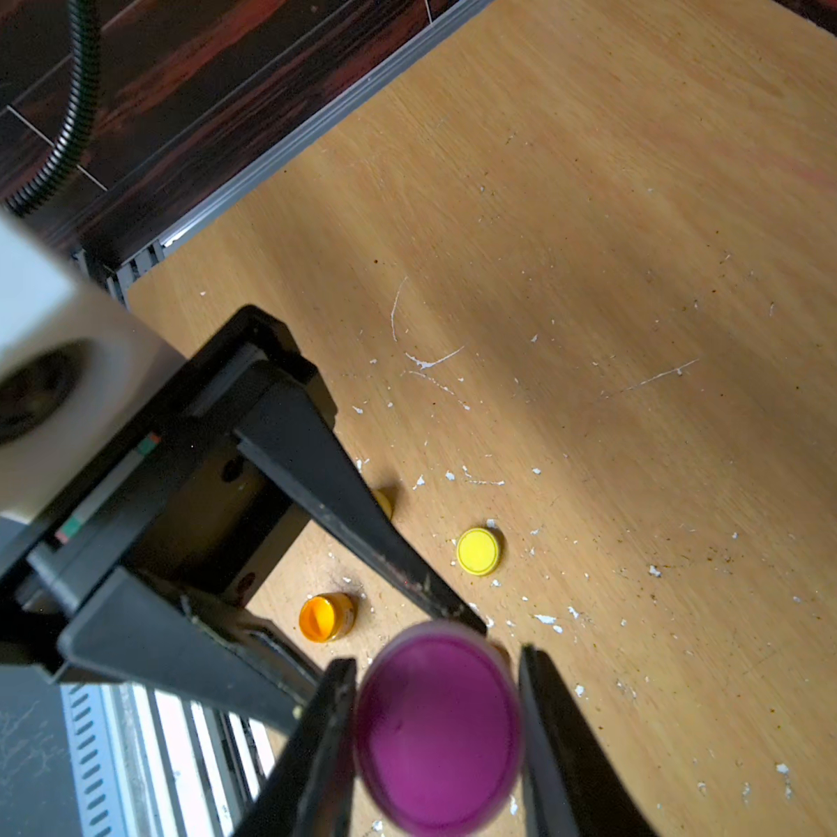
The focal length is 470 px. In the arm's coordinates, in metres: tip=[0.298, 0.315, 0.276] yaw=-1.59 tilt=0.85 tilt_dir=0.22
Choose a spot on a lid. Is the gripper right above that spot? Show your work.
Lid: pixel (439, 732)
Where the gripper would land: (425, 681)
Error right in the picture ≈ 0.005 m
Error up in the picture ≈ -0.006 m
Picture right, in the arm's axes = (cos(yaw), sin(yaw)) = (cos(-1.59), sin(-1.59)) = (-0.019, -1.000)
Picture up, in the arm's axes = (-sin(yaw), cos(yaw)) = (1.000, -0.019)
Move = error right · picture right + error up · picture up = 0.005 · (-0.019, -1.000) + (-0.006) · (1.000, -0.019) = (-0.006, -0.005) m
Goal = tip + move = (0.298, 0.315) + (-0.006, -0.005) = (0.292, 0.310) m
Length of the move = √((-0.006)² + (-0.005)²) = 0.008 m
Lined up (within 0.02 m)? 0.008 < 0.02, so yes
